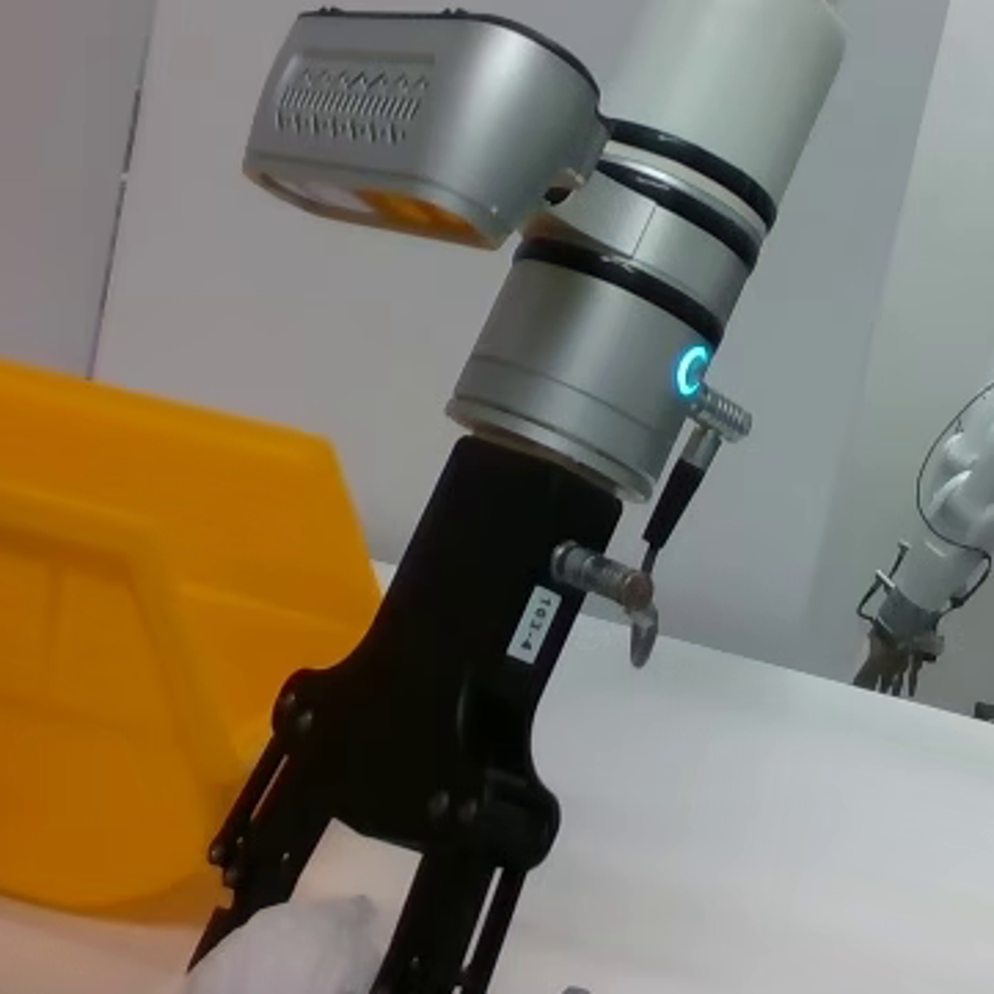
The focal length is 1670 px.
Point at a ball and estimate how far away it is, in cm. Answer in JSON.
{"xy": [309, 956], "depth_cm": 38.7}
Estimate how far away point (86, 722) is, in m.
0.459
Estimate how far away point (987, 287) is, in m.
2.601
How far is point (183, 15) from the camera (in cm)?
87.1
